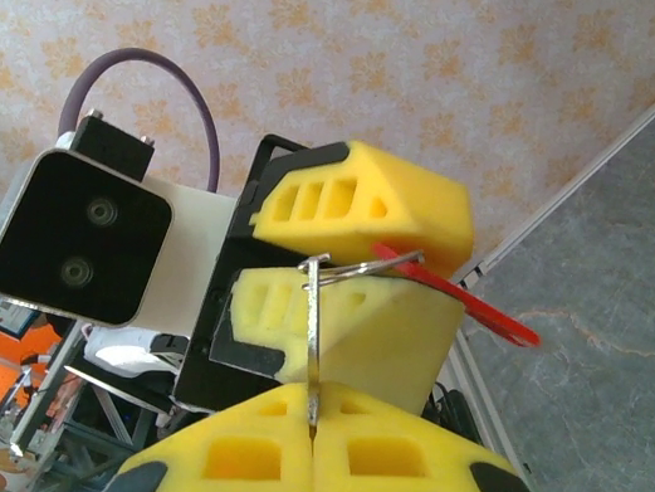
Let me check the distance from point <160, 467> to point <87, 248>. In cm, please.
9.5 cm
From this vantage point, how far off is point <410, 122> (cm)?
64.8 cm
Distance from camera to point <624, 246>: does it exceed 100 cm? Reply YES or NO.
NO
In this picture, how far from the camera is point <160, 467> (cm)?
6.4 cm
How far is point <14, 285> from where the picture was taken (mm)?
129 mm
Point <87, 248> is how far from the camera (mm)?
141 mm
